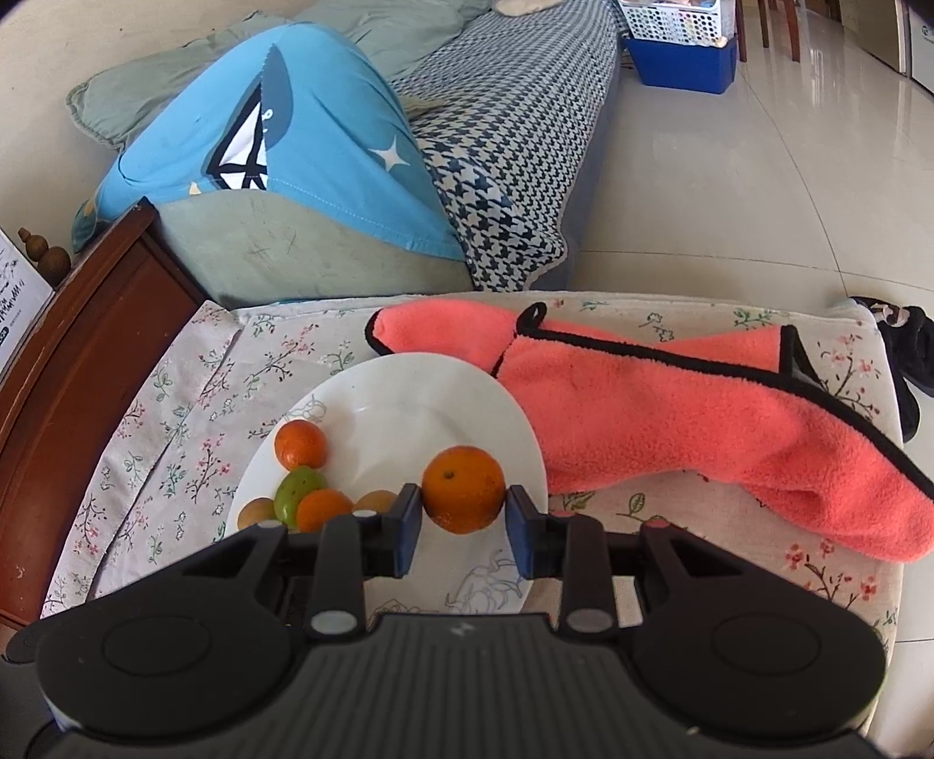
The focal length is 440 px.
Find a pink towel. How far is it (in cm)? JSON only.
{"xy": [737, 407], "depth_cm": 14.1}
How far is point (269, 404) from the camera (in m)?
0.326
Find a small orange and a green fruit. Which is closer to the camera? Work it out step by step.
Small orange: at (462, 483), depth ≈ 13.7 cm
Green fruit: at (299, 480), depth ≈ 22.4 cm
Comparison: 13.7 < 22.4
Answer: small orange
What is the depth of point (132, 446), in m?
0.337
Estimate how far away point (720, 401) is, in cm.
14.4
